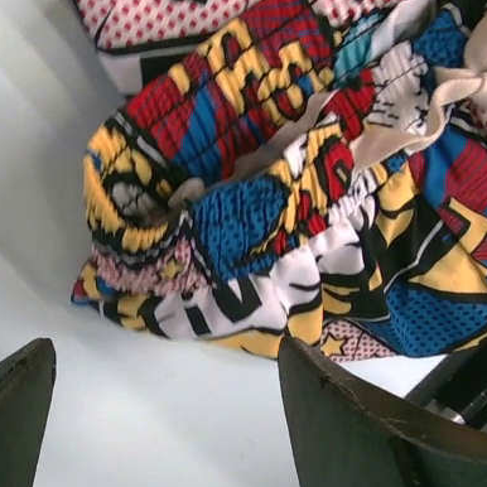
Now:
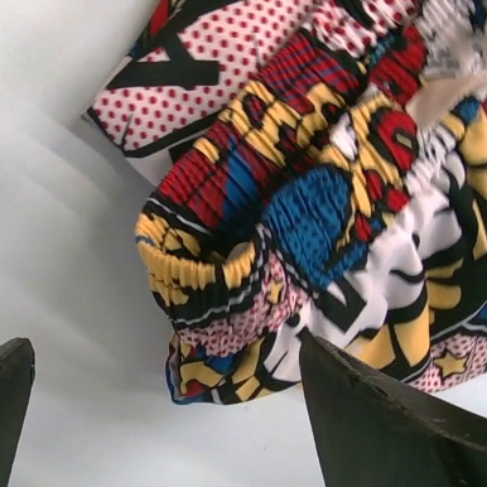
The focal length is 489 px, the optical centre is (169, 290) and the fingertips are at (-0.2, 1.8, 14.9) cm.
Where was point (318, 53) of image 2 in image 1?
[303, 11]
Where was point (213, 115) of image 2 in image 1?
[191, 39]
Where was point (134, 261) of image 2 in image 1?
[77, 169]
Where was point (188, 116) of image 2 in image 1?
[167, 30]
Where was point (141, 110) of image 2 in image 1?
[122, 8]
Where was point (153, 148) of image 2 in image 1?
[125, 51]
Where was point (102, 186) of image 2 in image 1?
[64, 82]
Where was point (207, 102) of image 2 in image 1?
[189, 21]
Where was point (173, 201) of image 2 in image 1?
[137, 122]
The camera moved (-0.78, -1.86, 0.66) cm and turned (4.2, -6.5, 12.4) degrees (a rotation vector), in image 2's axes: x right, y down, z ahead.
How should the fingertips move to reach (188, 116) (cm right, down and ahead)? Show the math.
Same point in image 1: (167, 30)
Lens distortion: small
With the camera's turn undone = (167, 30) rotated by (-4.2, 6.5, -12.4) degrees = (171, 75)
Shift in y = 75 - 116 = -41 px
Pixels from centre = 75 - 290 = -215 px
Depth = (focal length * move down - pixels from centre * move ahead) / shift = (489 * (-1.86) - (-215) * 0.66) / (-41) = (-909.54 - (-141.9)) / (-41) = -767.64 / (-41) = 18.7 cm
Right of the camera = (x - centre x) * depth / focal length = (188 - 169) * 18.7 / 489 = 0.7 cm
Down from the camera = (y - centre y) * depth / focal length = (116 - 290) * 18.7 / 489 = -6.7 cm
Offset = (right, down, depth) - fingertips = (0.7, -6.7, 18.7) - (-0.2, 1.8, 14.9) = (0.9, -8.5, 3.8) cm
Would the fingertips close on that exact spot? no
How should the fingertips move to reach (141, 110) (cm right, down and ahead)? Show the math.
Same point in image 1: (122, 8)
Lens distortion: small
With the camera's turn undone = (122, 8) rotated by (-4.2, 6.5, -12.4) degrees = (125, 66)
Shift in y = 66 - 110 = -44 px
Pixels from centre = 66 - 290 = -224 px
Depth = (focal length * move down - pixels from centre * move ahead) / shift = (489 * (-1.86) - (-224) * 0.66) / (-44) = (-909.54 - (-147.84)) / (-44) = -761.7 / (-44) = 17.3 cm
Right of the camera = (x - centre x) * depth / focal length = (141 - 169) * 17.3 / 489 = -1.0 cm
Down from the camera = (y - centre y) * depth / focal length = (110 - 290) * 17.3 / 489 = -6.4 cm
Offset = (right, down, depth) - fingertips = (-1.0, -6.4, 17.3) - (-0.2, 1.8, 14.9) = (-0.8, -8.2, 2.4) cm
Would the fingertips close on that exact spot? no
